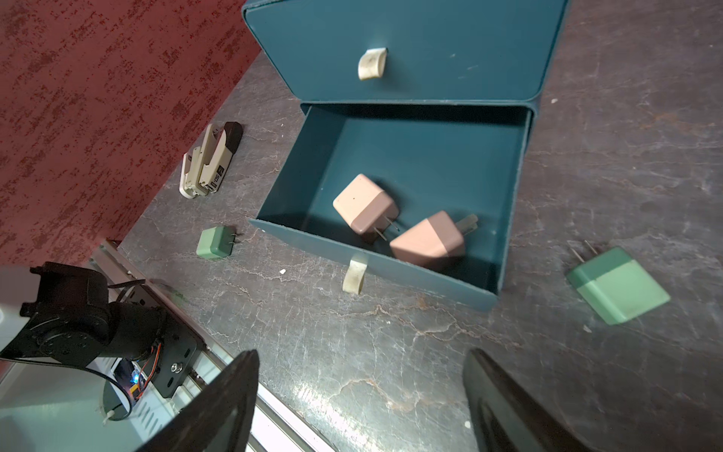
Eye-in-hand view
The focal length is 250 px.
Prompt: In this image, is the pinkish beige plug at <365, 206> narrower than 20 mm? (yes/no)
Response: No.

